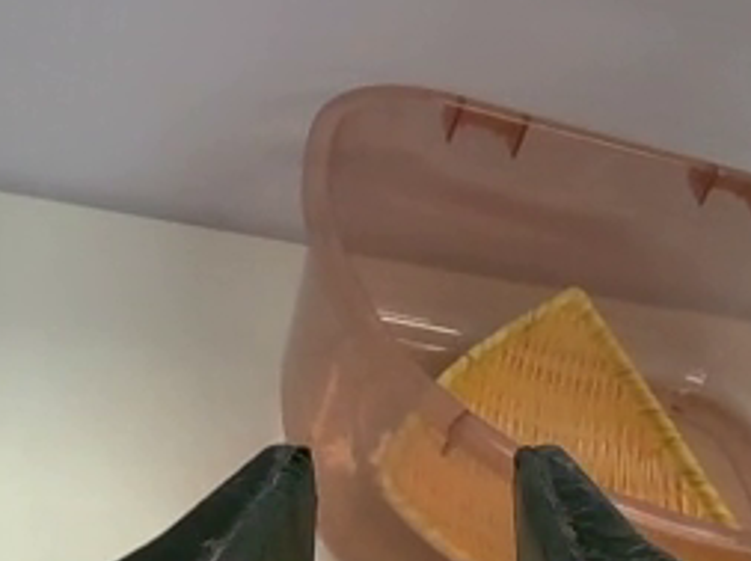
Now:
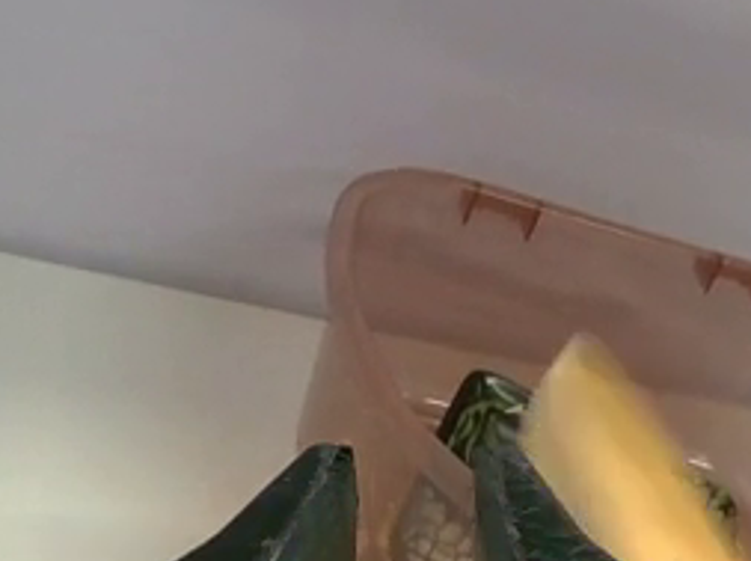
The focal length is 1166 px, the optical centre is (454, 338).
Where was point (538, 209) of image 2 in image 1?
[525, 123]
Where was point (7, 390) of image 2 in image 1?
out of view
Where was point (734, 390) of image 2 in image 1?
[731, 304]
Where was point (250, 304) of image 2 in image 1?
[231, 232]
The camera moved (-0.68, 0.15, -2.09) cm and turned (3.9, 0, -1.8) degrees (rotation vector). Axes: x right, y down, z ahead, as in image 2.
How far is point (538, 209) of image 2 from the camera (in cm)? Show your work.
Same point in image 1: (525, 123)
Lens distortion: small
Without the rotation = (525, 123) rotated by (-3.9, 0, 1.8) degrees = (530, 206)
Parallax in x = 530 − 538 = -8 px, too small to triangulate
Depth ≈ 72.6 cm
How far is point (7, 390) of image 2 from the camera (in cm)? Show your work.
Same point in image 1: out of view, so can't triangulate
Depth ≈ 64.0 cm
